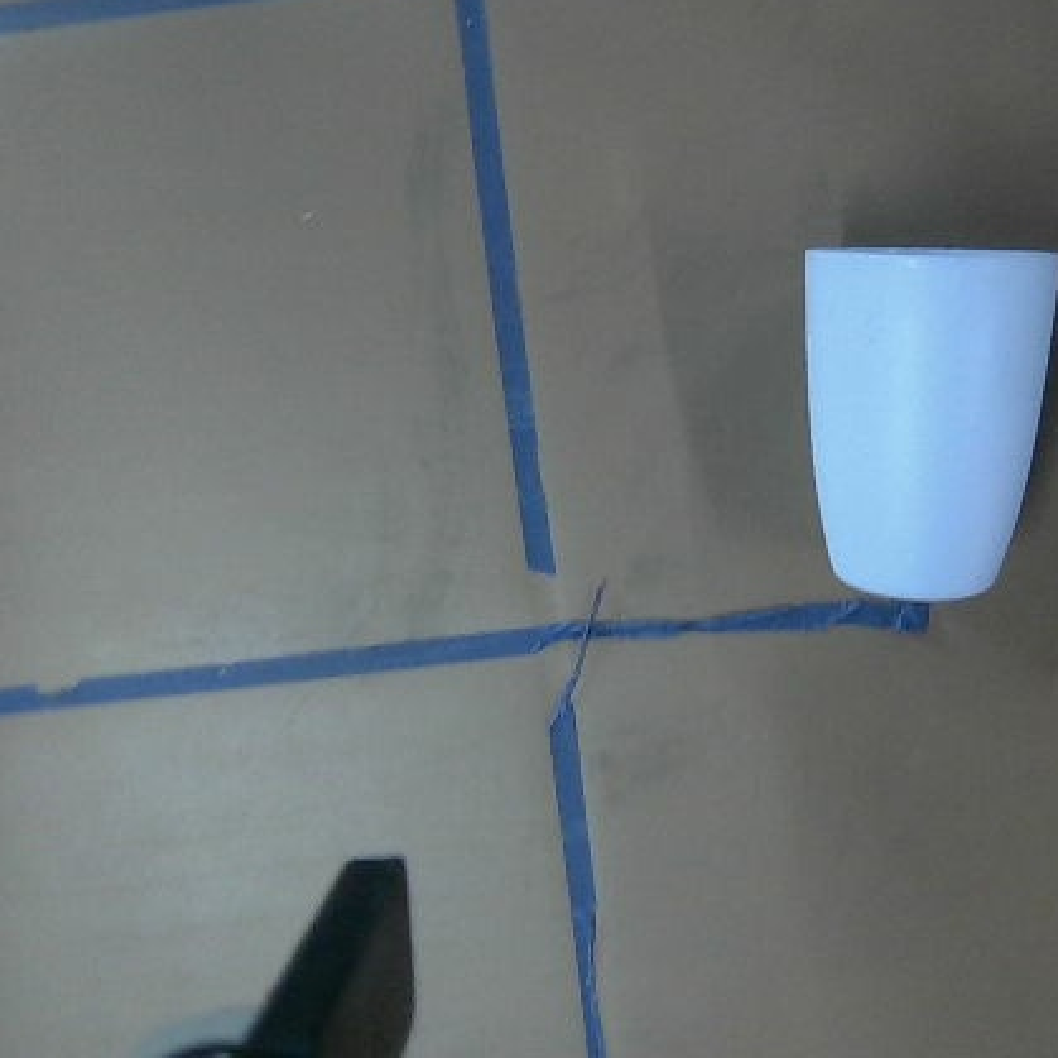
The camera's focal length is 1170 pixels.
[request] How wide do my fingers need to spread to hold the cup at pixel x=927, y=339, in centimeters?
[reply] It's about 6.8 centimeters across.
